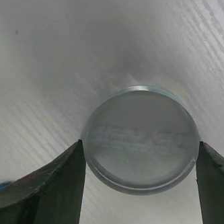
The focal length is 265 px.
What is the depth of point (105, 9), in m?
0.127
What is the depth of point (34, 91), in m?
0.141
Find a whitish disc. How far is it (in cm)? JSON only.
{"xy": [140, 129], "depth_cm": 14.1}
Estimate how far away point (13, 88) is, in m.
0.140
